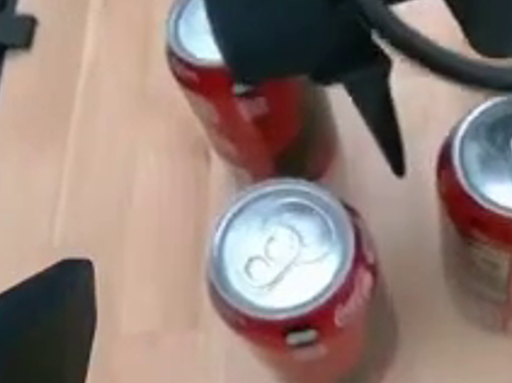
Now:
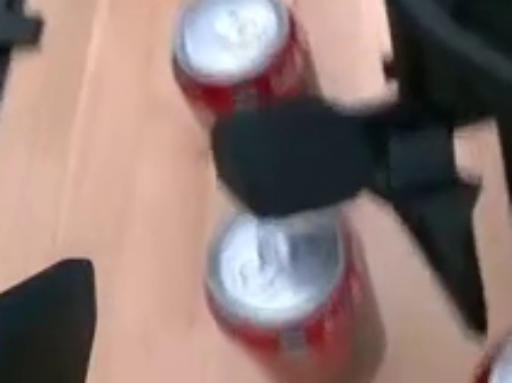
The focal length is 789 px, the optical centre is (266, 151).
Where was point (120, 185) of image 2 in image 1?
[118, 185]
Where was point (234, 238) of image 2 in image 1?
[235, 229]
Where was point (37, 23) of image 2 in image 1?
[30, 22]
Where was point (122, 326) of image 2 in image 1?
[124, 329]
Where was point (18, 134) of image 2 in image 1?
[12, 137]
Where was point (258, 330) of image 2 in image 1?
[264, 329]
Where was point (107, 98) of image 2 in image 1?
[103, 97]
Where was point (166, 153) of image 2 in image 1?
[164, 152]
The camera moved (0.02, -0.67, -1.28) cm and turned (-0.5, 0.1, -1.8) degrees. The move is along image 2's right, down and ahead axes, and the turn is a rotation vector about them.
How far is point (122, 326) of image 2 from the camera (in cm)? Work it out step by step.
Match in image 1: (124, 329)
Lens distortion: small
Without the rotation = (124, 329) rotated by (0.5, -0.1, 1.8) degrees = (117, 317)
Disparity in y = 317 - 326 = -9 px, too small to triangulate
Depth by eye: about 43.0 cm
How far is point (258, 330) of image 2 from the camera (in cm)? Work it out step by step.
Match in image 1: (264, 329)
Lens distortion: small
Without the rotation = (264, 329) rotated by (0.5, -0.1, 1.8) degrees = (257, 322)
Disparity in y = 322 - 330 = -8 px, too small to triangulate
Depth by eye: about 28.8 cm
